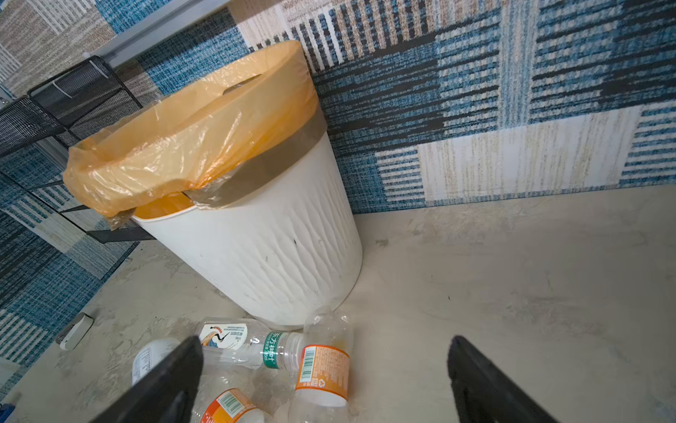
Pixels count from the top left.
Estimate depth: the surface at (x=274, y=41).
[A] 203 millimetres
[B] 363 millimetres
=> [B] 363 millimetres
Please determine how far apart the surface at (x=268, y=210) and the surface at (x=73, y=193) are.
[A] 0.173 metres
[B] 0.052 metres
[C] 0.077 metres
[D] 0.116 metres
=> [A] 0.173 metres
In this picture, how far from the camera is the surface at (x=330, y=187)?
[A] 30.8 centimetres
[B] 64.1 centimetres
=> [A] 30.8 centimetres
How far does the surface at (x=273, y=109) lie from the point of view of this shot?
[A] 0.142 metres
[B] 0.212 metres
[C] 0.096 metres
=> [B] 0.212 metres
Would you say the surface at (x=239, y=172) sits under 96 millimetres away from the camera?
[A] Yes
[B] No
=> [B] No
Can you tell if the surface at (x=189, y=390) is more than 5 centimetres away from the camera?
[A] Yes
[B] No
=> [A] Yes
